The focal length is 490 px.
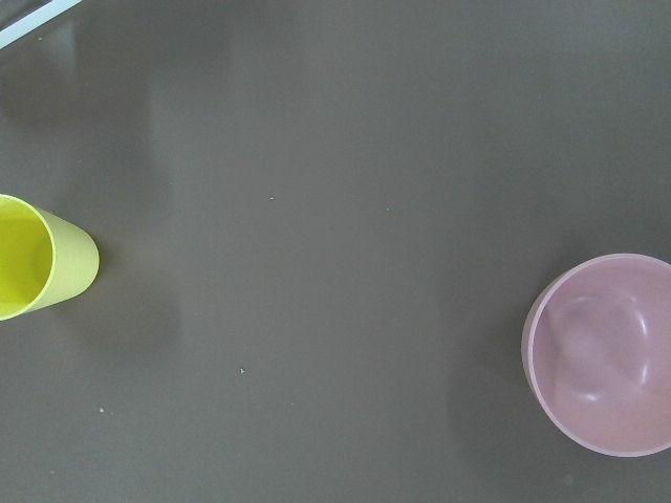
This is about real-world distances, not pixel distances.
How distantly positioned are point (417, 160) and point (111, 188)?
23.3 centimetres

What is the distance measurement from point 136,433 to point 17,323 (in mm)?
120

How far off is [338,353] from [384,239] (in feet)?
0.305

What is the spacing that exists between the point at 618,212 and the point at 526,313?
10.8cm

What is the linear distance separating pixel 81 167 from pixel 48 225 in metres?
0.096

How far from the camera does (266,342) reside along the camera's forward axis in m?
0.365

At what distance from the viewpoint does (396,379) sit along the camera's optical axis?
14.43 inches

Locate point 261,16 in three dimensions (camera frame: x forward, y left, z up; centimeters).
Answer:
(37.6, 5.7, 18.4)

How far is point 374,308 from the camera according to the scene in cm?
36.8

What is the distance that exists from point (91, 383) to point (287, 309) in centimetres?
15.4

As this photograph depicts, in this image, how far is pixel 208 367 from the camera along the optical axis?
0.362m

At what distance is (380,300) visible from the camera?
0.369 meters

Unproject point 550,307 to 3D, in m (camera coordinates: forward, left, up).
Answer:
(0.370, -0.163, -0.040)

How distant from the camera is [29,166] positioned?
36.5 cm

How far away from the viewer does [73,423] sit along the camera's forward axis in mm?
358

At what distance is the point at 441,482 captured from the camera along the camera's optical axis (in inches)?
14.36

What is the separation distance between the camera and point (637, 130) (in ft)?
1.254

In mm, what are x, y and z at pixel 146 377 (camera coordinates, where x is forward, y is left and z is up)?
(361, 140, -91)
